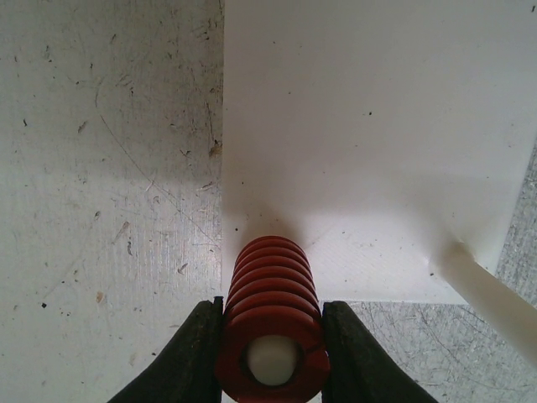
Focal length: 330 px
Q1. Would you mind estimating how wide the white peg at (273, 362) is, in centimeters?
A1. Approximately 1.2 cm

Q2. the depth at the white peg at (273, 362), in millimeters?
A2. Approximately 81 mm

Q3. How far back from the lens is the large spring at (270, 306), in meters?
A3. Approximately 0.083 m

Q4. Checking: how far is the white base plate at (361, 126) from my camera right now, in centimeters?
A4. Approximately 12.3 cm

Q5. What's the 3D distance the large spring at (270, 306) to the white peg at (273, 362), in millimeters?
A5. Approximately 13 mm

